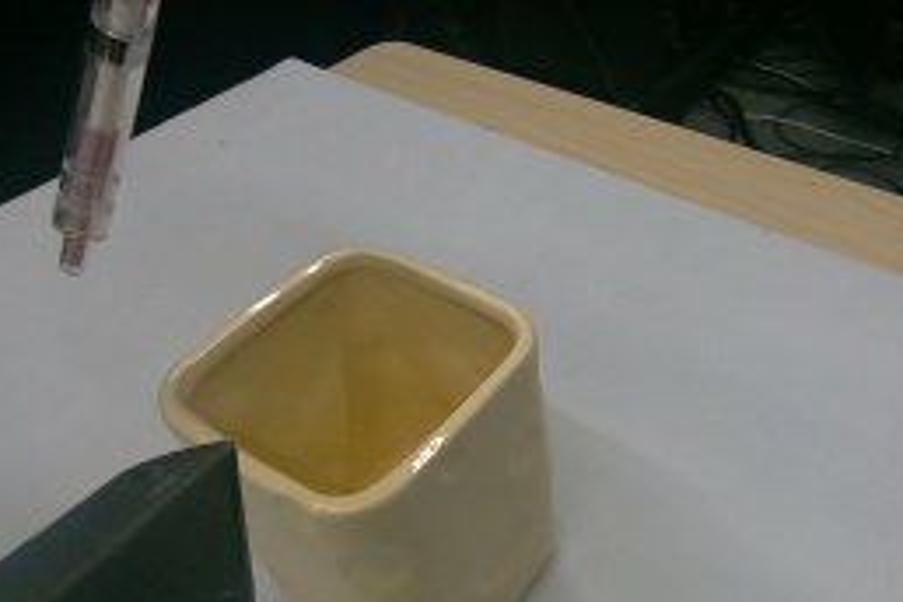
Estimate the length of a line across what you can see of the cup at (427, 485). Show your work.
Real size ≈ 12.2 cm
Opposite edges: (280, 289), (513, 600)
Apparent size = √((513 − 280)² + (600 − 289)²) = 389 px
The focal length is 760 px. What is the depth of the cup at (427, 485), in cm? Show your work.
Depth = focal length × real size / apparent size = 760 × 12.2 / 389 = 23.8 cm
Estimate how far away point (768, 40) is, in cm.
190.8
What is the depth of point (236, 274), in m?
0.413
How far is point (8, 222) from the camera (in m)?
0.462
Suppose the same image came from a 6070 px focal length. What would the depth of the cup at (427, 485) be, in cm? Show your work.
Depth = focal length × real size / apparent size = 6070 × 12.2 / 389 = 190.4 cm
